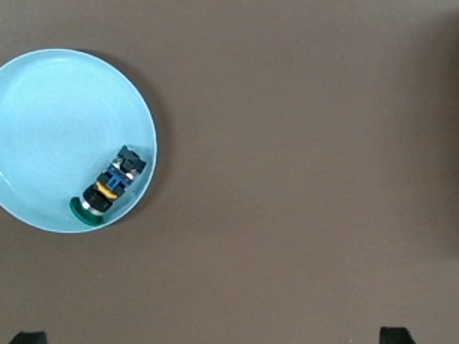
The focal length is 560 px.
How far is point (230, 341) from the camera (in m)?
0.604
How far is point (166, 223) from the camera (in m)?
0.581
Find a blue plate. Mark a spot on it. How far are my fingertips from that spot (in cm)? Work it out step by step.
Where the fingertips would meet: pixel (217, 339), depth: about 16.4 cm
Blue plate: pixel (54, 114), depth: about 56.0 cm
Forward = object depth - fingertip depth = 56.0 - 16.4 = 39.6 cm
Right of the fingertips: about -18.9 cm
Down from the fingertips: about -7.5 cm
Straight-line distance = sqrt(forward^2 + right^2 + down^2) = sqrt(39.6^2 + (-18.9)^2 + (-7.5)^2) = 44.5 cm
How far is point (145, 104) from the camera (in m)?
0.540
